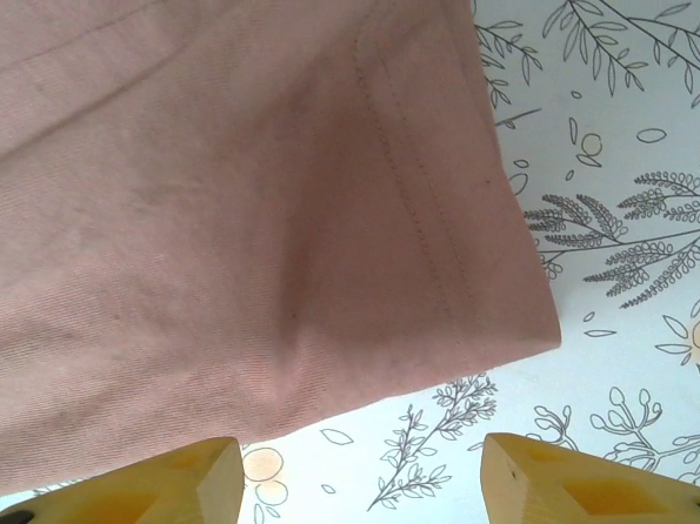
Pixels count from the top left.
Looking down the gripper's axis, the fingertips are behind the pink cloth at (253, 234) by 2 inches.
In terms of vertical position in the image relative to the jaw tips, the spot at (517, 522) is further down.
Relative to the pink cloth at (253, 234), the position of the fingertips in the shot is lower.
